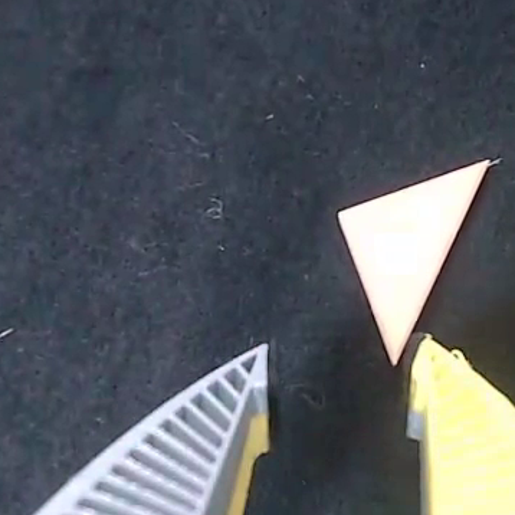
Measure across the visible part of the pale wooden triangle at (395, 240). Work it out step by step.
Actual size: about 2.6 cm
Endpoints: (338, 214), (442, 263)
Apparent size = sqrt((442 - 338)^2 + (263 - 214)^2) = 115 px
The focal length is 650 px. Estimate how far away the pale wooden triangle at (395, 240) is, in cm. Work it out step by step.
Depth = focal length * actual size / apparent size = 650 * 2.6 / 115 = 14.7 cm
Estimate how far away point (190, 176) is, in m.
0.151
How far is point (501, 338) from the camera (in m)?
0.150
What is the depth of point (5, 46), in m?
0.153
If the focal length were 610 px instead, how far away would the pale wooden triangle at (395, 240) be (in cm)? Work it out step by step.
Depth = focal length * actual size / apparent size = 610 * 2.6 / 115 = 13.8 cm
